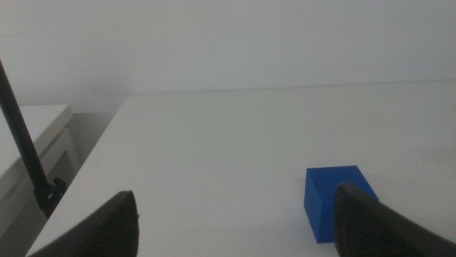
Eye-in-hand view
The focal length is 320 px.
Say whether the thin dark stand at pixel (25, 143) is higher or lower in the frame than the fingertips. Higher.
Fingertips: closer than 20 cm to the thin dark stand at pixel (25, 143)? No.
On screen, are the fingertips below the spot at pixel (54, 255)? No.
